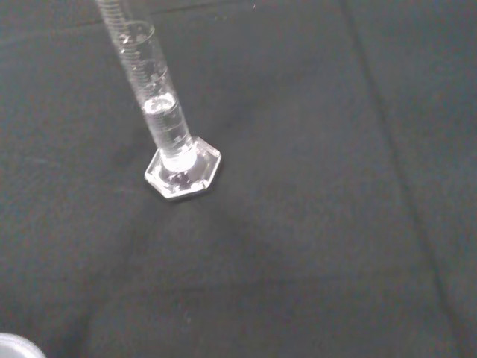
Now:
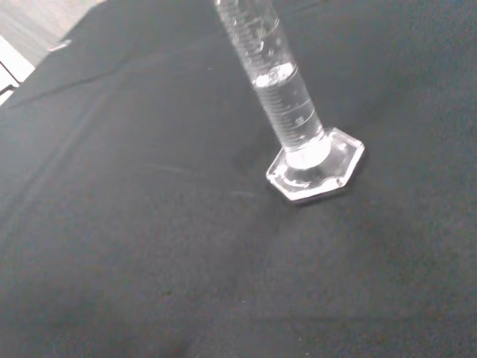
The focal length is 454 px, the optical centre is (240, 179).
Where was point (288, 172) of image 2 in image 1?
[163, 173]
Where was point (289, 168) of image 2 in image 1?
[164, 169]
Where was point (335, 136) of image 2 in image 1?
[198, 145]
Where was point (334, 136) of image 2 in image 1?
[198, 145]
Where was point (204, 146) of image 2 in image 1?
[80, 142]
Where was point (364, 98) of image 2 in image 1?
[219, 112]
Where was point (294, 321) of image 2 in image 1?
[175, 293]
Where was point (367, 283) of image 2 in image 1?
[226, 261]
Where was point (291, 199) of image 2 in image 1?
[166, 197]
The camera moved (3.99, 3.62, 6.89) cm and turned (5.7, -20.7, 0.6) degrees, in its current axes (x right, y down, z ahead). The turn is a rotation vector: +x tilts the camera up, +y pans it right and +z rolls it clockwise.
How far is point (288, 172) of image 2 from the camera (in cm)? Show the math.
Match in image 1: (163, 173)
Lens distortion: small
With the camera's turn undone = (163, 173) rotated by (-5.7, 20.7, -0.6) degrees = (329, 219)
Parallax in y = 219 - 172 = 47 px
Pixels from centre = 219 - 179 = 40 px
Depth = (focal length · move down - pixels from centre · move ahead) / parallax = (454 · 3.62 - 40 · 6.89) / 47 = (1643.48 - 275.6) / 47 = 1367.88 / 47 = 29.1 cm
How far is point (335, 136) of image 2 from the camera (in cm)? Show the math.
Match in image 1: (198, 145)
Lens distortion: small
With the camera's turn undone = (198, 145) rotated by (-5.7, 20.7, -0.6) degrees = (365, 190)
Parallax in y = 190 - 136 = 54 px
Pixels from centre = 190 - 179 = 11 px
Depth = (focal length · move down - pixels from centre · move ahead) / parallax = (454 · 3.62 - 11 · 6.89) / 54 = (1643.48 - 75.79) / 54 = 1567.69 / 54 = 29.0 cm
